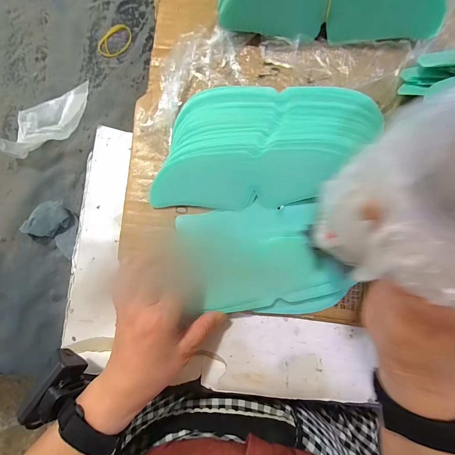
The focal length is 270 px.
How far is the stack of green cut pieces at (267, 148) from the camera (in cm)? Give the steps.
Edge pixels: (171, 132), (379, 132)
Physical span: about 22.7 cm
Apparent span = 379 - 171 = 208 px
Distance = focal length * physical span / apparent span = 270 * 22.7 / 208 = 29.5 cm
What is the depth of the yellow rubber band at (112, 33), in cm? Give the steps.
Edge pixels: (129, 28), (102, 56)
Physical span: about 5.0 cm
Apparent span = sqrt((129 - 102)^2 + (56 - 28)^2) = 39 px
Distance = focal length * physical span / apparent span = 270 * 5.0 / 39 = 34.6 cm
